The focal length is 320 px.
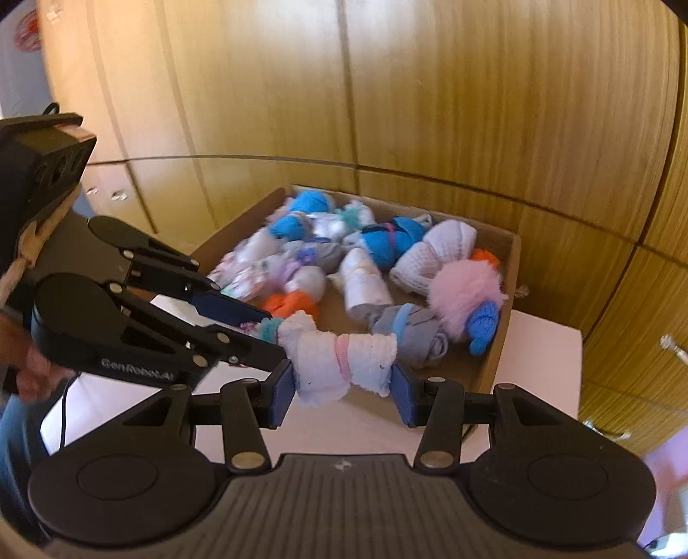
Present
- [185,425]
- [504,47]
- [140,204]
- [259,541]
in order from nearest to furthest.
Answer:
[259,541], [185,425], [504,47], [140,204]

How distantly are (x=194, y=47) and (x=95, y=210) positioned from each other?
94.4cm

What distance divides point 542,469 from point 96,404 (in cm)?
33.4

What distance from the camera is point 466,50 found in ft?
0.658

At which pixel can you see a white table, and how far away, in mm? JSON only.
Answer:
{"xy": [546, 366], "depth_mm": 221}

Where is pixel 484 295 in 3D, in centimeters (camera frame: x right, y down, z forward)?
(9.9, 0.0, 20.3)

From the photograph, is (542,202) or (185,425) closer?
(185,425)

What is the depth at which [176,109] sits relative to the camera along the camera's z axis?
419mm

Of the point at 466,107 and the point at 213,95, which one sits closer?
the point at 466,107

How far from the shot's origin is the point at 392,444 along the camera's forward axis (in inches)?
8.03

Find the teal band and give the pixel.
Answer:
(269,331)

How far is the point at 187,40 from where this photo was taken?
1.050ft

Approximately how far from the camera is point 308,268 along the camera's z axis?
279 millimetres

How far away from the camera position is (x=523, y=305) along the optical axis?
0.333 meters

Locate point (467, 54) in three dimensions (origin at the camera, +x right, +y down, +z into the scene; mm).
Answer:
(111, -208, 203)

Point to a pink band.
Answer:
(344, 359)

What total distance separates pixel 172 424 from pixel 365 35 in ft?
1.080

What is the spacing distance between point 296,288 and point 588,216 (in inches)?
11.53

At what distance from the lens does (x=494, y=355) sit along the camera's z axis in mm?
187

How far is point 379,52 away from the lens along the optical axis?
237mm
